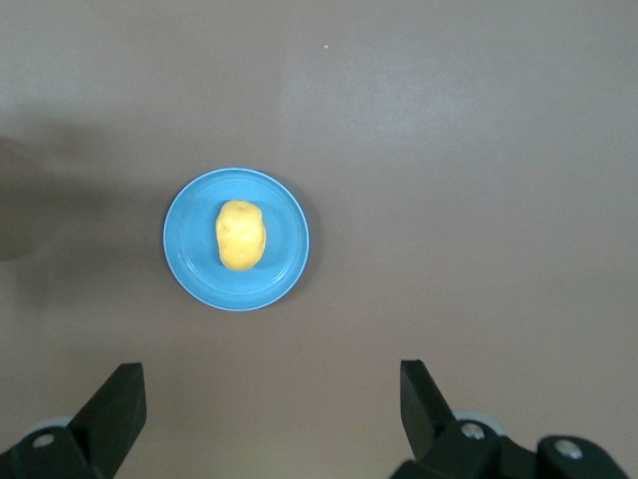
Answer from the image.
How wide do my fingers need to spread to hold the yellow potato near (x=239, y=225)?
6 cm
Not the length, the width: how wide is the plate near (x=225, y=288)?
20 cm
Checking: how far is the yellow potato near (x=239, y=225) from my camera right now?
55 cm
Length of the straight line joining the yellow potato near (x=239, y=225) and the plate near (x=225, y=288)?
11 cm
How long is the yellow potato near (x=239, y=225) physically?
9 cm
